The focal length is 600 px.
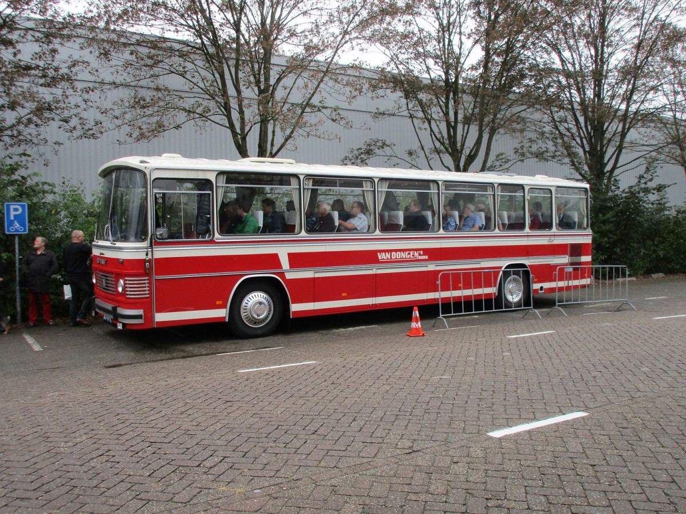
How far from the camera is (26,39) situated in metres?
14.1

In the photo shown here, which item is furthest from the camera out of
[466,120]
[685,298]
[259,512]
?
[466,120]

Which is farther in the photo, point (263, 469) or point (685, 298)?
point (685, 298)

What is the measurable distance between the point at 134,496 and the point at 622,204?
22.7 m

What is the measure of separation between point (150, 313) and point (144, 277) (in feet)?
1.82

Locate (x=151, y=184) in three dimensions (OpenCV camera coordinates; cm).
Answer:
(-294, -112, 924)

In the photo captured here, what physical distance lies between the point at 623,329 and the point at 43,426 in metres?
9.14

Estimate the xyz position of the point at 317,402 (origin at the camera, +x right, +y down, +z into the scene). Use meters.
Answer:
(-0.25, 1.44, 5.94)

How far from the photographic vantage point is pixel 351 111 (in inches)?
857

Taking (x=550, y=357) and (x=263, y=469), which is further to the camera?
(x=550, y=357)

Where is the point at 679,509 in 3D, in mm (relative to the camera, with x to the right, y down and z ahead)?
(2060, 1545, 3676)

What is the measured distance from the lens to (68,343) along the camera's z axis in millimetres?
10297

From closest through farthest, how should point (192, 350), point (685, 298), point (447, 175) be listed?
point (192, 350) → point (447, 175) → point (685, 298)

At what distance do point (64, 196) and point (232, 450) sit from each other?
10.6 m

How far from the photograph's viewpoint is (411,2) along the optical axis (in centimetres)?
1777

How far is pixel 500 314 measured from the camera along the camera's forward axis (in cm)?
1348

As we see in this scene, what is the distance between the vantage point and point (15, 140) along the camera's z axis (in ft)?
47.6

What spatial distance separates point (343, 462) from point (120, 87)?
15156mm

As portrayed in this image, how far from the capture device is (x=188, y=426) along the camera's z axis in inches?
207

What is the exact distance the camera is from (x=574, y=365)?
7492 millimetres

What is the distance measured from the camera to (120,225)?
961cm

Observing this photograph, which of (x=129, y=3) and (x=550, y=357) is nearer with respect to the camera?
(x=550, y=357)

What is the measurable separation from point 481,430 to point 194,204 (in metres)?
6.26
